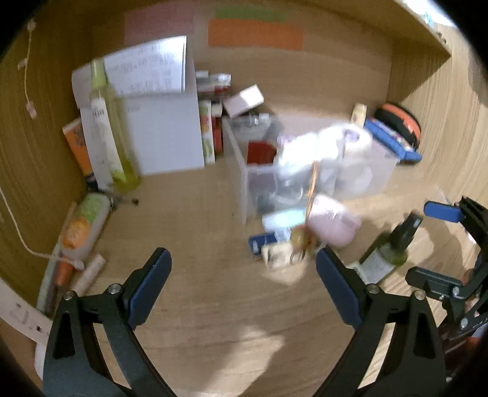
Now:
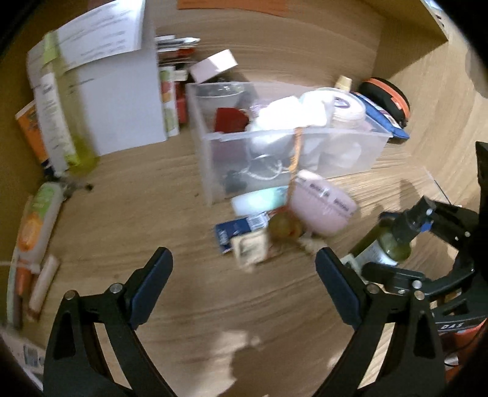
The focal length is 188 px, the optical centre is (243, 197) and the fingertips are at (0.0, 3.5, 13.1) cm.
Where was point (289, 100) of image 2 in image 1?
[308, 137]
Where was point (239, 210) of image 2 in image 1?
[268, 226]
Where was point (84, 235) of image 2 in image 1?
[130, 241]
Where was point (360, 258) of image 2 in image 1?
[366, 265]
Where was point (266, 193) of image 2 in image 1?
[290, 213]
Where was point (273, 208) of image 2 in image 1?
[295, 225]
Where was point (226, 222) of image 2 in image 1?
[257, 236]
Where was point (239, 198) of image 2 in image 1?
[268, 217]
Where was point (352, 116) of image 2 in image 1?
[361, 147]
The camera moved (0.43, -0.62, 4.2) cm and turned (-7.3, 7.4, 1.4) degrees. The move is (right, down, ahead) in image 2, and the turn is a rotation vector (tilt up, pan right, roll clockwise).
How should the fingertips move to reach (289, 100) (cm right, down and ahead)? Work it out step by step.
Match in image 1: (308, 137)
Lens distortion: too large to triangulate
Depth by eye ≈ 15.0 cm
Right of the camera ≈ 4.1 cm
Down from the camera ≈ -8.7 cm
From the fingertips = (right, down, depth) - fingertips = (4.1, -8.7, 15.0) - (0.0, 3.5, 13.1) = (4.1, -12.2, 1.9) cm
Between the fingers? no
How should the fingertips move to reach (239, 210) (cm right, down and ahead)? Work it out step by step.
Match in image 1: (268, 226)
Lens distortion: small
Corrected for the turn = (268, 226) rotated by (7.3, -7.4, -1.4) degrees = (244, 201)
Parallax in y = 201 - 210 = -9 px, too small to triangulate
Depth by eye ≈ 16.8 cm
Right of the camera = (x - centre x) · depth / focal length = (239 - 243) · 16.8 / 188 = -0.4 cm
Down from the camera = (y - centre y) · depth / focal length = (210 - 197) · 16.8 / 188 = 1.2 cm
From the fingertips = (right, down, depth) - fingertips = (-0.4, 1.2, 16.8) - (0.0, 3.5, 13.1) = (-0.4, -2.3, 3.7) cm
Between the fingers? no
